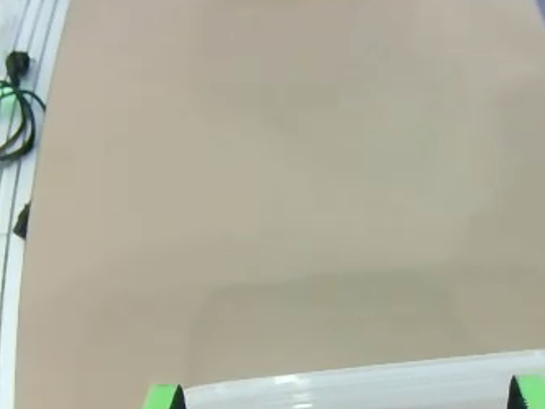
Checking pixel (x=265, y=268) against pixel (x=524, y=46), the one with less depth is pixel (x=265, y=268).
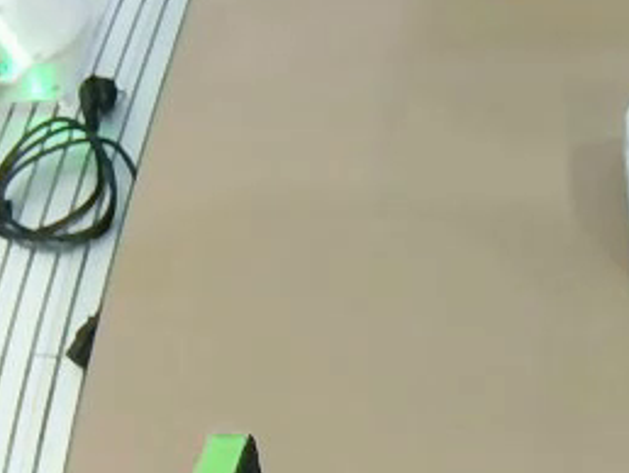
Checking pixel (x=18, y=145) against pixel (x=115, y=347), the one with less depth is pixel (x=115, y=347).
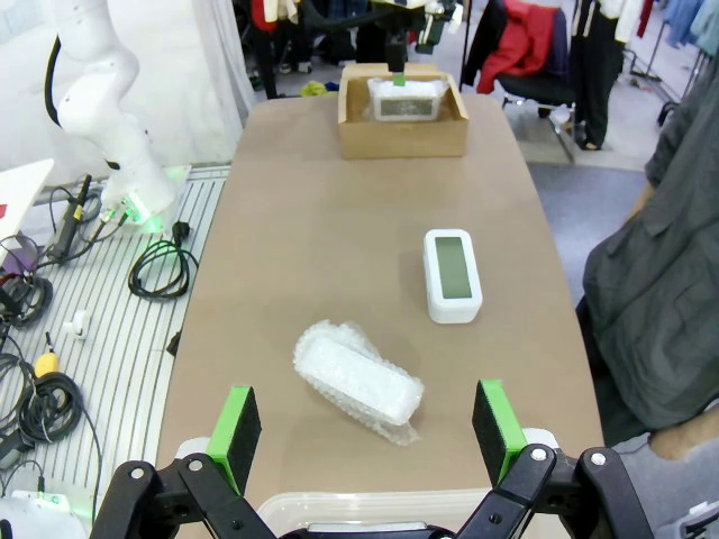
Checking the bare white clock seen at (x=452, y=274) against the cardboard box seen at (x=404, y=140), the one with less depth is the bare white clock.
